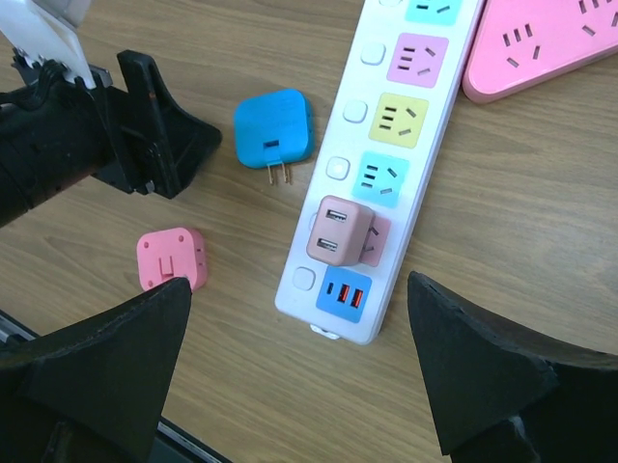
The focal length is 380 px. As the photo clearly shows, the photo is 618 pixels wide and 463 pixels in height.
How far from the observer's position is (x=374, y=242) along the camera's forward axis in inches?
10.39

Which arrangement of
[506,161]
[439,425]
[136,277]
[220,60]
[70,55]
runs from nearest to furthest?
[439,425]
[70,55]
[506,161]
[220,60]
[136,277]

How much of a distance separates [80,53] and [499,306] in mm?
302

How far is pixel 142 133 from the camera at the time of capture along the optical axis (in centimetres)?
25.2

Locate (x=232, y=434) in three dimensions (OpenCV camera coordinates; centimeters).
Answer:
(-6.9, 17.6, 33.3)

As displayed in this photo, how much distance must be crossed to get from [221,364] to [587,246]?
0.295 m

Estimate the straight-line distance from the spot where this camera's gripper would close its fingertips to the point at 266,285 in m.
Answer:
0.180

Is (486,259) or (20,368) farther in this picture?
(486,259)

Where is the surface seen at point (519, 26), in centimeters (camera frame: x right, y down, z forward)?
(12.8, -12.8, 23.2)

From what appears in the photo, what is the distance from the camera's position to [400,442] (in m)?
0.284

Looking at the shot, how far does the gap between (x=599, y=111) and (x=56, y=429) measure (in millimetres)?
314

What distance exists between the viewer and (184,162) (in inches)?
11.64

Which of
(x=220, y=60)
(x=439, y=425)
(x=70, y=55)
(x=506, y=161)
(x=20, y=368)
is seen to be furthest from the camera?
(x=220, y=60)

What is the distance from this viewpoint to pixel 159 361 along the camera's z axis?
12.2 centimetres

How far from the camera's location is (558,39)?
0.226 meters

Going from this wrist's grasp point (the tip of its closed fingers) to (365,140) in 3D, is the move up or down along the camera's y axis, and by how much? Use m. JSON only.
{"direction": "up", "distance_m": 0.085}

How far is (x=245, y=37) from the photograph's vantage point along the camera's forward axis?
0.336 meters

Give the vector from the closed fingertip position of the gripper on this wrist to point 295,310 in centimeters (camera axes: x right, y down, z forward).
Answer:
(-0.6, 3.7, 13.3)

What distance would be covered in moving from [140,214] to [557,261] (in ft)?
1.161

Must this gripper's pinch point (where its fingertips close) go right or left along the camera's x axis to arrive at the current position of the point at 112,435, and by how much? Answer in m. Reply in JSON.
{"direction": "left", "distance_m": 0.043}

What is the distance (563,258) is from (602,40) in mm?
133

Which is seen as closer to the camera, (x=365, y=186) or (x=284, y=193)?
(x=365, y=186)

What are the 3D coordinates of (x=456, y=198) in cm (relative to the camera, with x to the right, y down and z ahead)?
(10.4, -2.6, 27.4)

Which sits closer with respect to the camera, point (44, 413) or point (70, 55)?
point (44, 413)

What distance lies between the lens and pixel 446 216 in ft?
0.904

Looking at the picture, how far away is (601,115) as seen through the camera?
24.4 cm

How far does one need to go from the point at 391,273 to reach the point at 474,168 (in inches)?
3.79
